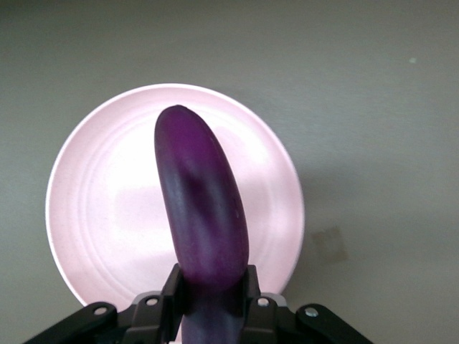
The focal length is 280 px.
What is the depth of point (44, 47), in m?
0.242
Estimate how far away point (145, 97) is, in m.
0.209
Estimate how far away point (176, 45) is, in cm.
23.2
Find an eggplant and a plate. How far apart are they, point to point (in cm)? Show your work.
Eggplant: pixel (204, 211), depth ≈ 13.5 cm
Plate: pixel (110, 239), depth ≈ 23.2 cm
Offset across the image ≈ 9.5 cm
Depth offset = 23.2 − 13.5 = 9.7 cm
Straight-line distance = √(offset across the image² + depth offset²) = √(9.5² + 9.7²) = 13.6 cm
